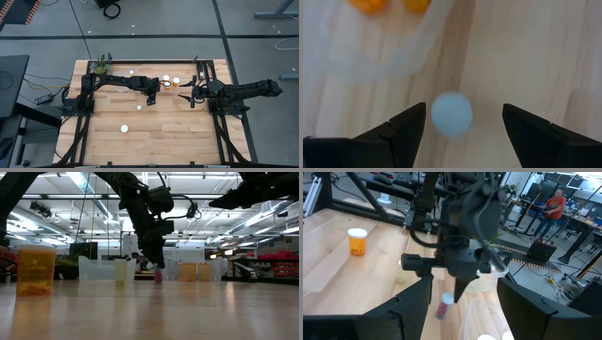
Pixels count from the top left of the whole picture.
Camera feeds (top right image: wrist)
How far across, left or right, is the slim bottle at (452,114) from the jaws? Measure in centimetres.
1.1 to the left
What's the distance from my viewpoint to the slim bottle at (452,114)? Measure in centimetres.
10.1
